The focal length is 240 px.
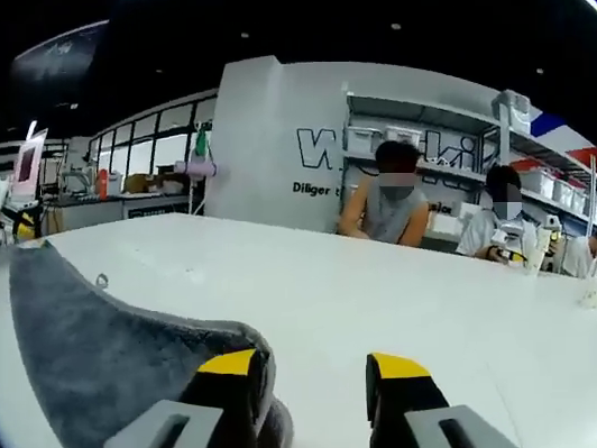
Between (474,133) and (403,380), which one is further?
(474,133)

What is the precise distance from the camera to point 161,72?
8.546 ft

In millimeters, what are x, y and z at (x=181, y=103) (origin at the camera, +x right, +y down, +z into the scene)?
(-2128, -2187, 3485)

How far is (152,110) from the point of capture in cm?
368.6

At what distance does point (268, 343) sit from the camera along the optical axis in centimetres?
24.0

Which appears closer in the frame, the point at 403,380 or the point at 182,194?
the point at 403,380

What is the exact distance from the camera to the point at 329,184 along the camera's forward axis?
249.0 centimetres

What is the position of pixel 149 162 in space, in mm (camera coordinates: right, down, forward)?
(-2871, -1231, 3799)

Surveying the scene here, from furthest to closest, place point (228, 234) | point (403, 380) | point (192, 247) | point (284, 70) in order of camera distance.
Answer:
point (284, 70) → point (228, 234) → point (192, 247) → point (403, 380)

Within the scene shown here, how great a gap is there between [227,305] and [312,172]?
91.75 inches

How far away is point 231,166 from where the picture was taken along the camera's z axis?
2737 mm

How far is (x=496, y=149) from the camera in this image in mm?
1739

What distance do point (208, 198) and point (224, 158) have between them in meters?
0.54

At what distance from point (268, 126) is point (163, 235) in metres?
2.27

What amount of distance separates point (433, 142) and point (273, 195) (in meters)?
1.86

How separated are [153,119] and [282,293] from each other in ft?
16.24

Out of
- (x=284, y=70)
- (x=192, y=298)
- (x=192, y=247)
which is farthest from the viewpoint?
(x=284, y=70)

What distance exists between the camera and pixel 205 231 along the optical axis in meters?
0.74

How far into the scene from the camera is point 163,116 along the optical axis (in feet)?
11.92

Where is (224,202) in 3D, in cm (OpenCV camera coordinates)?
(-89.9, -26.7, 279.0)

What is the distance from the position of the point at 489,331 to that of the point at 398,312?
0.16 metres

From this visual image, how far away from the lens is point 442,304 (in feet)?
1.11

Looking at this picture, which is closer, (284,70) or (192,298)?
(192,298)
